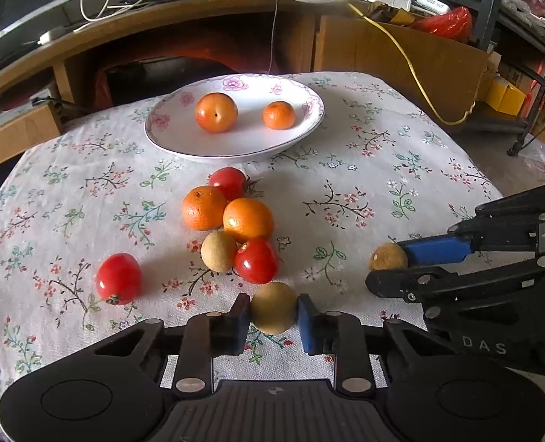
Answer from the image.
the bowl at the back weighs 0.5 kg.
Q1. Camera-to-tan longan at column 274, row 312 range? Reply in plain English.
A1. The depth is 13.6 centimeters.

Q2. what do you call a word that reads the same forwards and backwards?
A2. it's called a palindrome.

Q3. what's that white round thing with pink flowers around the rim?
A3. it's a shallow bowl.

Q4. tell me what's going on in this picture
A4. a black gripper is reaching over a flowery tablecloth scattered with small tomatoes, with a couple more in a bowl behind them.

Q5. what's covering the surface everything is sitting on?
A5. it's covered with a white cloth with a small floral print.

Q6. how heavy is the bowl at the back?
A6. 0.5 kg

